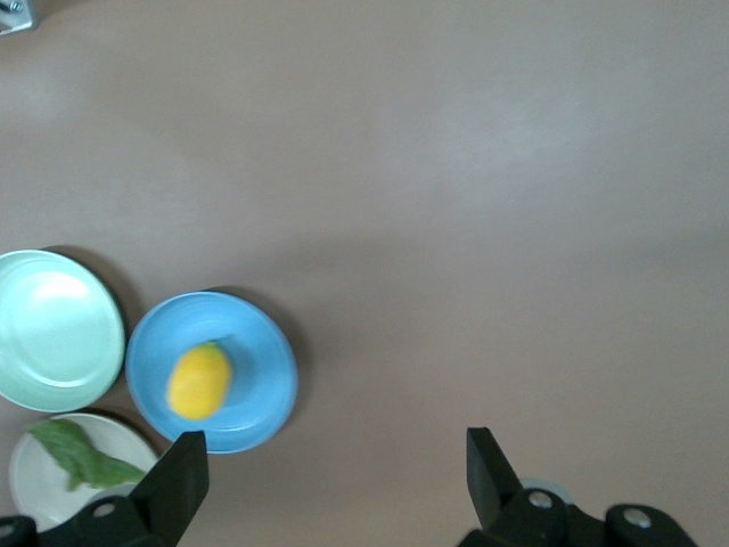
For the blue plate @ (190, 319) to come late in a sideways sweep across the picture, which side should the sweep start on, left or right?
right
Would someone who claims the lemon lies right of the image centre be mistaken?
yes
